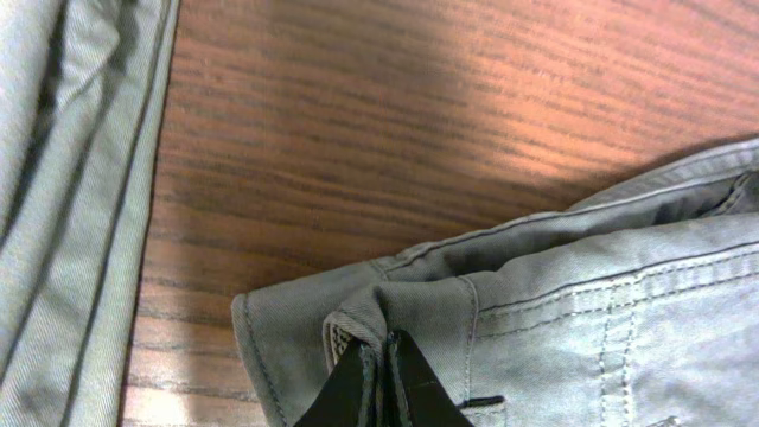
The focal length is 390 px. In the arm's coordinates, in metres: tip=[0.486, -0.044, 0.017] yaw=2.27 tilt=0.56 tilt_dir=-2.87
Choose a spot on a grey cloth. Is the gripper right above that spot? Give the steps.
Grey cloth: at (575, 312)
Spot straight below the gripper: (360, 326)
Gap right in the image ≈ 0.068 m
Gap up in the image ≈ 0.004 m
Image right, in the arm's axes = (cos(yaw), sin(yaw)) = (cos(2.27), sin(2.27)) = (-0.644, 0.765)
Image up, in the arm's axes = (-sin(yaw), cos(yaw)) = (-0.765, -0.644)
Move = gap right * image right + gap up * image up = 0.068 * (-0.644, 0.765) + 0.004 * (-0.765, -0.644) = (-0.047, 0.049) m
New position = tip + move = (0.486, -0.044) + (-0.047, 0.049) = (0.439, 0.005) m
Distance to move = sqrt((-0.047)^2 + 0.049^2) = 0.068 m
Lined up (within 0.02 m)? 0.068 >= 0.02, so no
